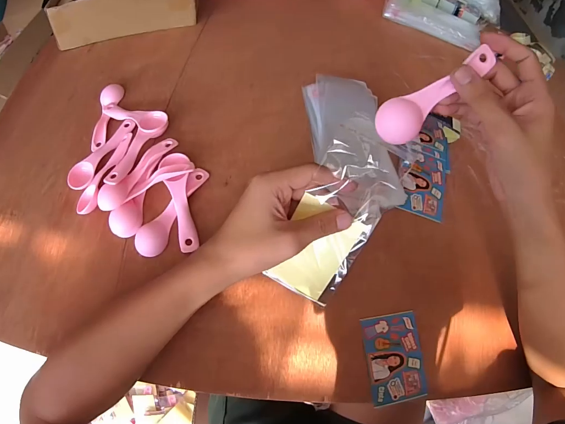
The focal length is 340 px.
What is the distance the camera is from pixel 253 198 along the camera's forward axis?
271mm

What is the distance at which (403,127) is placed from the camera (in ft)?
0.777

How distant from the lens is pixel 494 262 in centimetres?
35.8

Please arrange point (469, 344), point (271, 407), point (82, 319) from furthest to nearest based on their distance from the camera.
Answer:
point (271, 407)
point (469, 344)
point (82, 319)

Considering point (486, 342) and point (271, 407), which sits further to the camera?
point (271, 407)

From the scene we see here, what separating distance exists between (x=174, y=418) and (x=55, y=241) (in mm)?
667

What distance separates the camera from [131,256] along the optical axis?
32.6cm

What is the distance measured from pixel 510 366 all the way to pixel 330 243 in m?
0.268

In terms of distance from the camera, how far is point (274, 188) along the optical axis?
26.8cm

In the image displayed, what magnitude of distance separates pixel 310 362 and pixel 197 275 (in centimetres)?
13.3

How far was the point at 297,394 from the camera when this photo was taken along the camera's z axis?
0.926ft

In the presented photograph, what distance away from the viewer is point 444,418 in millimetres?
516

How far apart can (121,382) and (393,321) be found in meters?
0.267

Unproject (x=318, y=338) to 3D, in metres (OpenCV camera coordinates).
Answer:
(0.033, 0.119, 0.307)

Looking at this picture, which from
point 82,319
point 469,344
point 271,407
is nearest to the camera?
point 82,319

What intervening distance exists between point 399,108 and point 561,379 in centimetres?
30.6

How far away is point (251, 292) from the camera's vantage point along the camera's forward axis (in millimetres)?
322

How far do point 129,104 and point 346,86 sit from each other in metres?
0.294

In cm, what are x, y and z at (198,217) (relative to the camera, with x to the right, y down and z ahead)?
(-8.9, 0.5, 35.3)

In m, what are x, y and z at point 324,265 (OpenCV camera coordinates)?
(0.038, 0.048, 0.305)

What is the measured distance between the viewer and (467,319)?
1.064 feet

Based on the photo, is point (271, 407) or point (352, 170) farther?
point (271, 407)

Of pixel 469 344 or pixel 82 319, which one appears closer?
pixel 82 319
